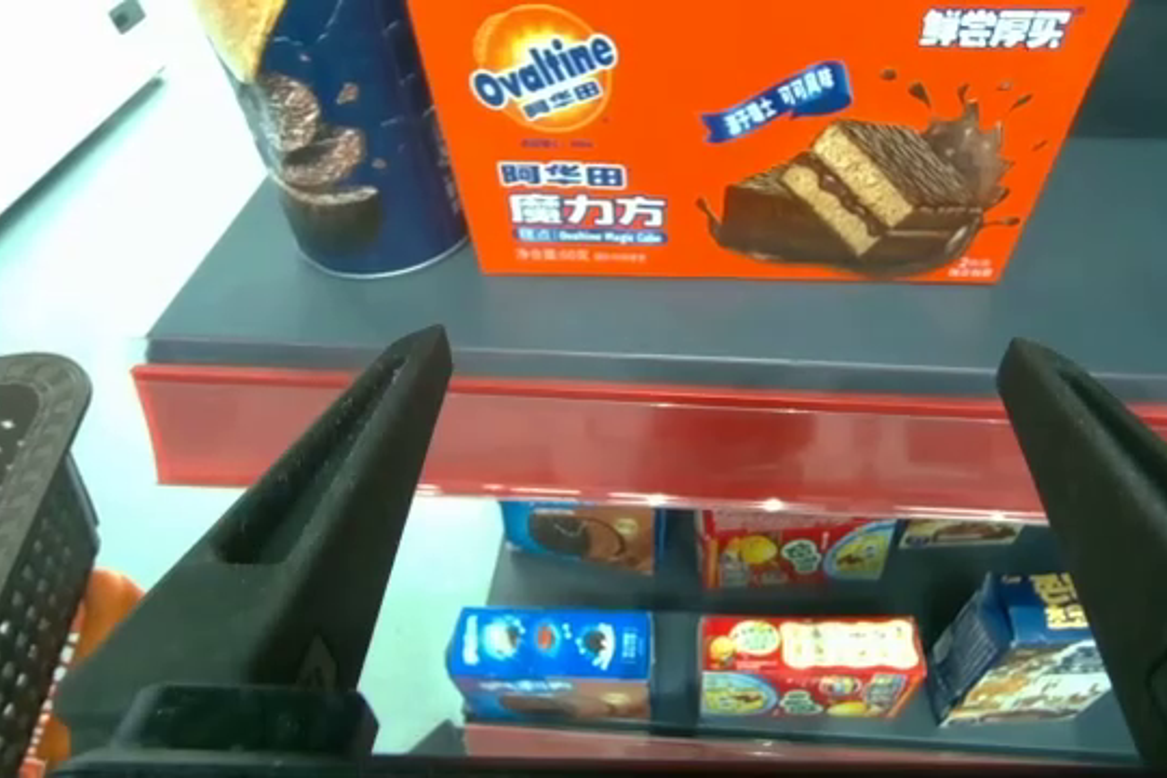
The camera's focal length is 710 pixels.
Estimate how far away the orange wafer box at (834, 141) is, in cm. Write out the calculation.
True size ≈ 17.6 cm
Opposite edges: (448, 141), (1062, 141)
Size in pixels = 1062 - 448 = 614 px
Distance = focal length × true size / size in pixels = 710 × 17.6 / 614 = 20.4 cm
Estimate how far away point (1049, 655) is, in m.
0.434
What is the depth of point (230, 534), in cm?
8.1
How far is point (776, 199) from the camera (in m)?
0.219
